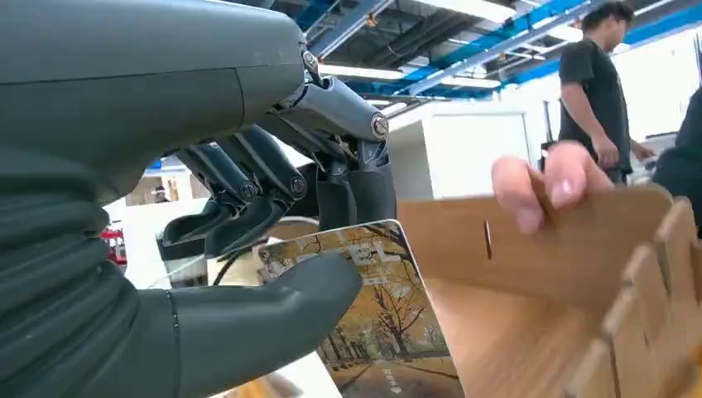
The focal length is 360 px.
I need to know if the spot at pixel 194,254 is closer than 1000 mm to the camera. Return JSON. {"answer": true}
